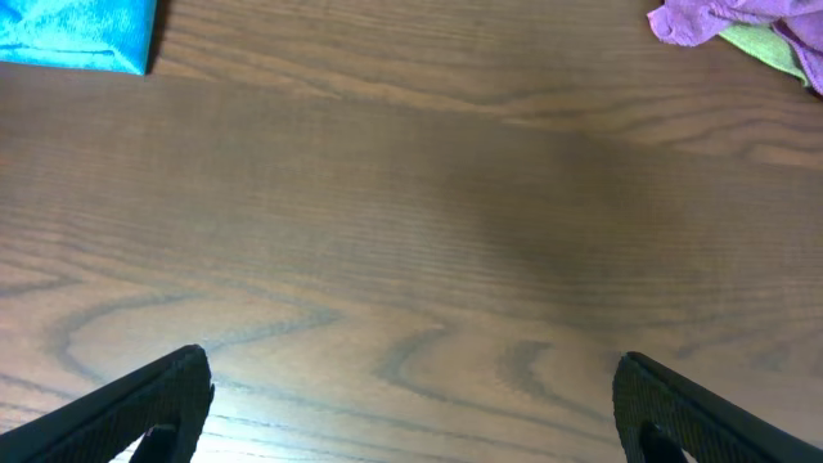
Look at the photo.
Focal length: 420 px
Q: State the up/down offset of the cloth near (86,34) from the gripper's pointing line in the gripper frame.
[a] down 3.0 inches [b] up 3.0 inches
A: [b] up 3.0 inches
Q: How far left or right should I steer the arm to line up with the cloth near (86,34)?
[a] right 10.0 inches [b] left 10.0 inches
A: [b] left 10.0 inches
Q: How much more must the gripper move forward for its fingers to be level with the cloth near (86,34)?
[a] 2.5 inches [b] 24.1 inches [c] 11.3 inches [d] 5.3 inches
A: [c] 11.3 inches
